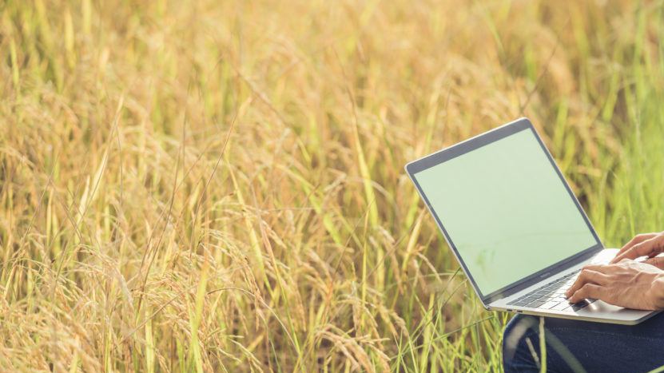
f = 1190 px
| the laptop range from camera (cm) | 167 |
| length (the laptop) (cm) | 32 |
